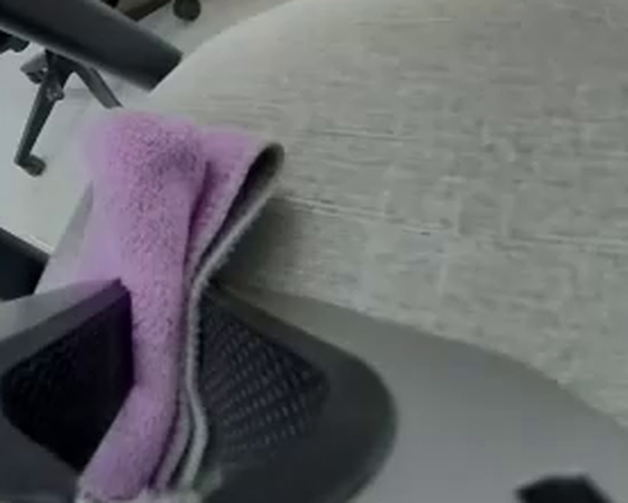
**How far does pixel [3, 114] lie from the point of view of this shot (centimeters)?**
I'd say 71.9 cm.

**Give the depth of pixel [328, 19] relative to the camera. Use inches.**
5.5 in, roughly.

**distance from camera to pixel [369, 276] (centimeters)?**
About 11.9 cm.

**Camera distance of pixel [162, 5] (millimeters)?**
I'd estimate 630 mm.

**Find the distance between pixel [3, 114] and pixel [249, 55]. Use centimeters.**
113.2 cm

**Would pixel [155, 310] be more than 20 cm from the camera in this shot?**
Nope

